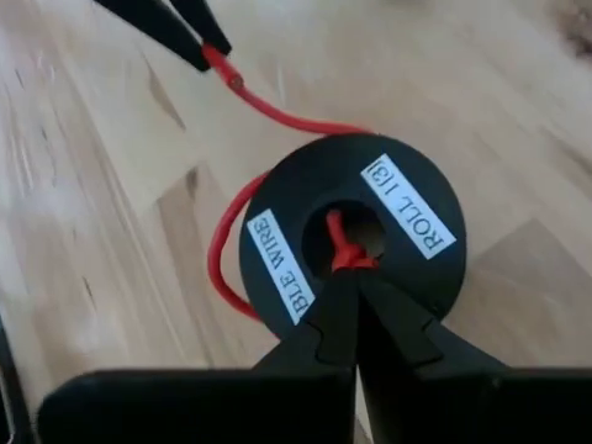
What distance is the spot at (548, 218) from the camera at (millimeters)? about 124 mm
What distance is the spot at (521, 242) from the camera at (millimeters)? about 126 mm
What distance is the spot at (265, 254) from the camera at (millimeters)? about 123 mm
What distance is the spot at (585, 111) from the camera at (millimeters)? about 125 mm
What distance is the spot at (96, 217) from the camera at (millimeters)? about 204 mm
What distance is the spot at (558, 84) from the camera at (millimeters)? about 130 mm
